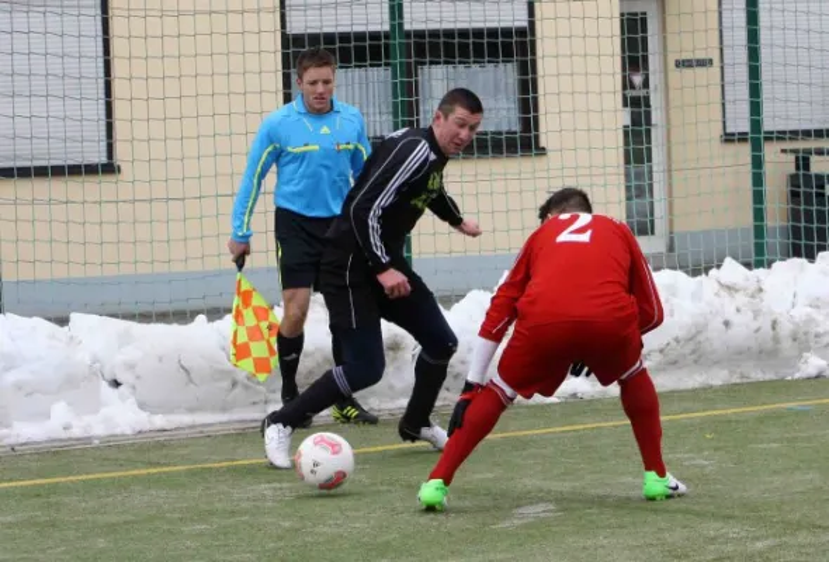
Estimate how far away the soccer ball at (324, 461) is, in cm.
1514.8
